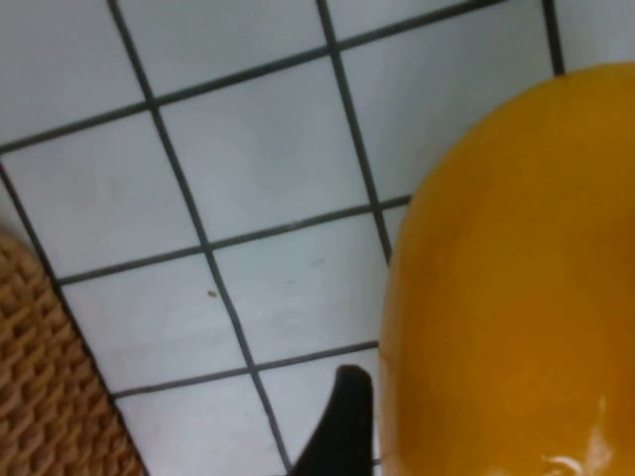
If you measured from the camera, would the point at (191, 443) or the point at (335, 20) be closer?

The point at (335, 20)

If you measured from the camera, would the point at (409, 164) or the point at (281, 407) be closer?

The point at (409, 164)

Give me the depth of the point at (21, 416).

5.8 inches

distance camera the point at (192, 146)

6.0 inches

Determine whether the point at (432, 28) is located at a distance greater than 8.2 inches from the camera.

No

